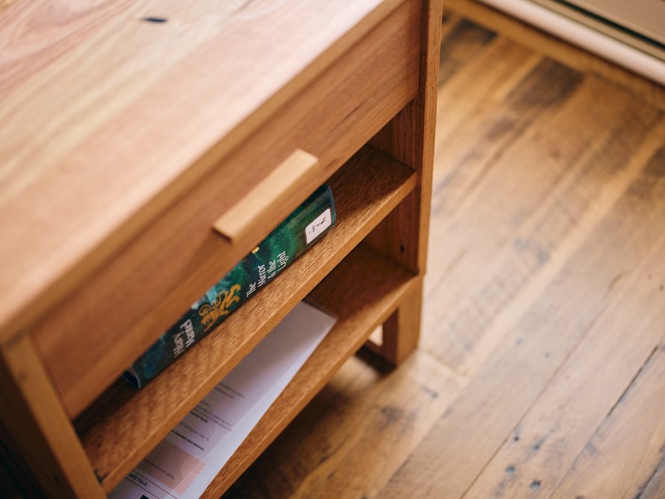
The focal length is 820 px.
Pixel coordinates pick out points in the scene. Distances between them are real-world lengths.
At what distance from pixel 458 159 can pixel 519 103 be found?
185 mm

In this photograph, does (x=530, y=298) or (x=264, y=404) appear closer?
(x=264, y=404)

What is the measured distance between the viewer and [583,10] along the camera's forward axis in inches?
61.4

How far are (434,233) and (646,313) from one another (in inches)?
14.2

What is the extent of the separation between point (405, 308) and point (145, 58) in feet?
1.92

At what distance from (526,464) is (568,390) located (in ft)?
0.46

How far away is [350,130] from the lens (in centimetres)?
81

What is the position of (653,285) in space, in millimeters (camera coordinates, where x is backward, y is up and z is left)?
(-1317, -58, -518)

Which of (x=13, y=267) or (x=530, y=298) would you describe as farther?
(x=530, y=298)

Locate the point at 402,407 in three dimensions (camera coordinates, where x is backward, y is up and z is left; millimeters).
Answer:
(-1223, -236, -105)

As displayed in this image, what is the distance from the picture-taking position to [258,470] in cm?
116

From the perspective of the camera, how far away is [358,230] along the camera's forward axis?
897mm

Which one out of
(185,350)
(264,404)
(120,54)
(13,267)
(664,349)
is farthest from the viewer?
(664,349)

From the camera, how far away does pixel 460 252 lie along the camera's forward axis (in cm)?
137

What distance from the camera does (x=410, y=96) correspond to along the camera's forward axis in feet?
2.84

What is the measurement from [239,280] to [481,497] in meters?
0.53

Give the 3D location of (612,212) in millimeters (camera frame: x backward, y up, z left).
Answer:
(-1407, 63, -482)

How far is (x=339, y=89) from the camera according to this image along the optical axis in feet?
2.47

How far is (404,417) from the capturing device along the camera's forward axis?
121 cm

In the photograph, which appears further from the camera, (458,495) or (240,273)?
(458,495)

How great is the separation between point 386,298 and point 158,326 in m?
0.43

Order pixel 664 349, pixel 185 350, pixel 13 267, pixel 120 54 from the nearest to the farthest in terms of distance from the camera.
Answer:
pixel 13 267
pixel 120 54
pixel 185 350
pixel 664 349

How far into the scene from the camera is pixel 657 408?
1.19 metres
